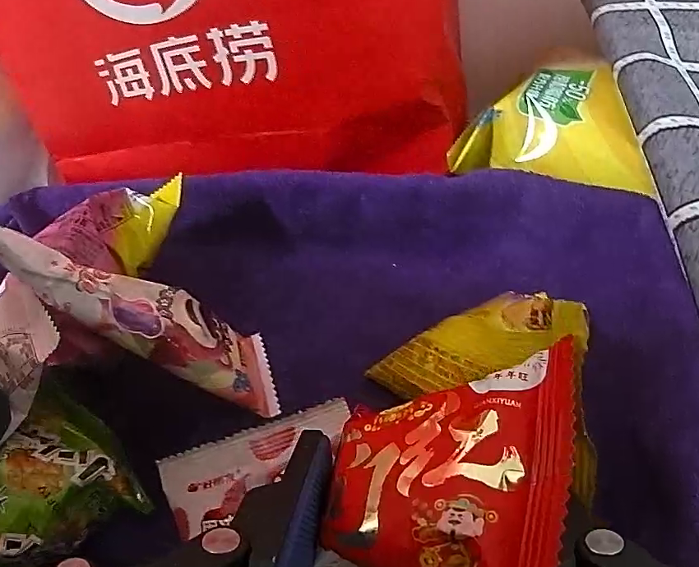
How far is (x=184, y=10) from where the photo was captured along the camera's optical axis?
0.572 feet

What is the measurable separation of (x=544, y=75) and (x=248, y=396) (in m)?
0.19

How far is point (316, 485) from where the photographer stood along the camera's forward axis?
0.10 metres

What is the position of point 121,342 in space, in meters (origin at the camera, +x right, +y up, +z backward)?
(-0.072, -0.017, -0.146)

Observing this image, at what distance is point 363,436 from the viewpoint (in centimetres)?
10.4

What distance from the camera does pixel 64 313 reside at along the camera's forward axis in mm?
136

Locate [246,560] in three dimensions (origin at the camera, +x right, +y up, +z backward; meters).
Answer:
(-0.019, -0.046, -0.075)

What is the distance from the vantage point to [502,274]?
0.18 meters

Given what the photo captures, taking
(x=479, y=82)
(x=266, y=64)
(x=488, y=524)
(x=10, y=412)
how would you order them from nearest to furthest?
(x=488, y=524), (x=10, y=412), (x=266, y=64), (x=479, y=82)

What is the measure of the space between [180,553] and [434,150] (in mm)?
181

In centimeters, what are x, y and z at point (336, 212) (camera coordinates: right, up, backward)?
(-0.6, 3.0, -21.0)

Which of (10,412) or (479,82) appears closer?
(10,412)

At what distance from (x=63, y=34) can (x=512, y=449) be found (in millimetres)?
245

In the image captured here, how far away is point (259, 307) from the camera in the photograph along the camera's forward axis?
8.18 inches

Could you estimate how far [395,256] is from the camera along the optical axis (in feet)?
0.67

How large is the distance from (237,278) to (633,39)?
20.8 cm

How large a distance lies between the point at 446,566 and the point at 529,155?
165mm

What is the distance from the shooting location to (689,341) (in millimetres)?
128

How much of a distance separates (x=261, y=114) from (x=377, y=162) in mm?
54

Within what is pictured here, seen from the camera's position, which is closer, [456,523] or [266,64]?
[456,523]

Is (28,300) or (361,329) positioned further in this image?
(361,329)

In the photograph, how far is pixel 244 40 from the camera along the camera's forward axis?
0.593ft

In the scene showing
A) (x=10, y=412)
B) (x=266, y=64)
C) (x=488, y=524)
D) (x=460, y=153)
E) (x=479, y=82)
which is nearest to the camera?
(x=488, y=524)
